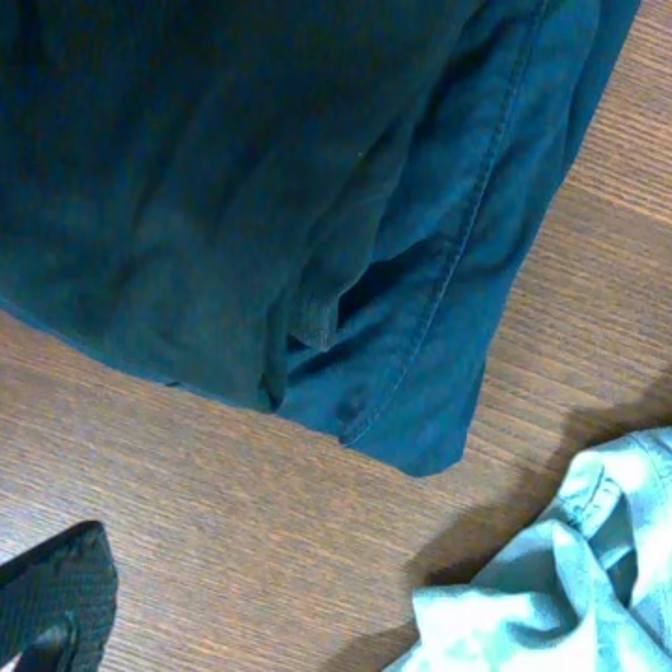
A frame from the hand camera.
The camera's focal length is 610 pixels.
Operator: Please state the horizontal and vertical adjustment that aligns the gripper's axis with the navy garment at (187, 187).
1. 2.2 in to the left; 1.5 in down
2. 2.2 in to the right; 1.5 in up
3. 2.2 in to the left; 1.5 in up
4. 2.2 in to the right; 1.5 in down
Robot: 3
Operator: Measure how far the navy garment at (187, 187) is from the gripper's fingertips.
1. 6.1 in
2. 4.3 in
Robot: 2
